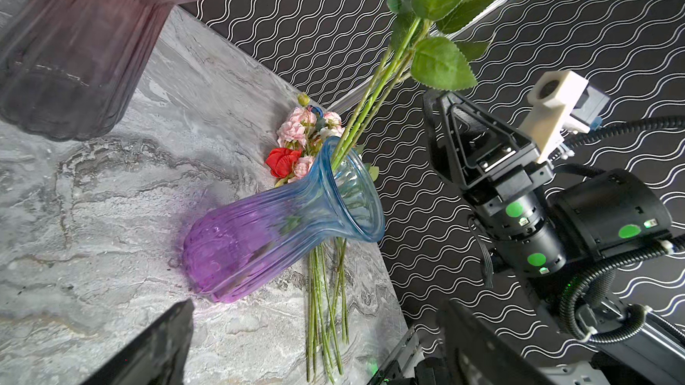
Input: Of the red rose at (281, 160) or the dark vase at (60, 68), which would a right-moving sweep hit last?
Output: The red rose
Input: If detections are sorted by top-left-origin y in descending order, which comes first, the red rose at (281, 160) or the dark vase?
Output: The red rose
Input: If this photo were printed as a transparency, would the dark vase appear on the right or left when viewed face-down?
Output: Right
Input: Dragging both straight at the camera, does the red rose at (281, 160) reach it before the dark vase?
Output: No
Input: If someone viewed this photo upside down, would the dark vase look lower than the red rose at (281, 160) to them?
Output: Yes
